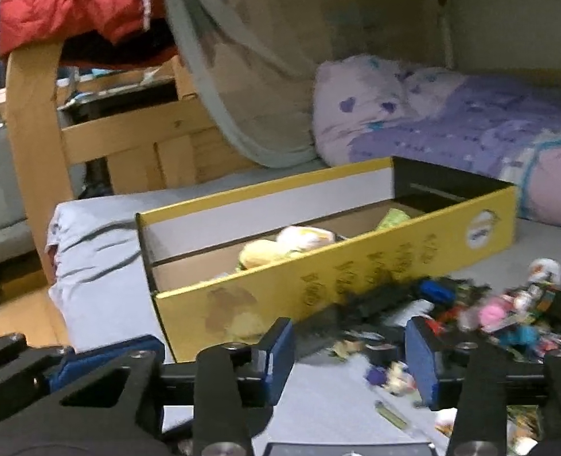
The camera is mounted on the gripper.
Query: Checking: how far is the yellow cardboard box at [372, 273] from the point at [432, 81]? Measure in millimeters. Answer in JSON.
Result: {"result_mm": 986}
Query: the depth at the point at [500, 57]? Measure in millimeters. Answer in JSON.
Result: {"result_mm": 1362}
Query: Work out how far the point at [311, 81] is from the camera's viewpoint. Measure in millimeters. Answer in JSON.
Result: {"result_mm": 1158}
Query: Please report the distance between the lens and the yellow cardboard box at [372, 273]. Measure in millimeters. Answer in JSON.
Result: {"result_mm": 494}
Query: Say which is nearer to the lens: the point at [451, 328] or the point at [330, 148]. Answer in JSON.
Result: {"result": "point at [451, 328]"}
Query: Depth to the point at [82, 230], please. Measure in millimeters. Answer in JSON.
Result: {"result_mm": 768}
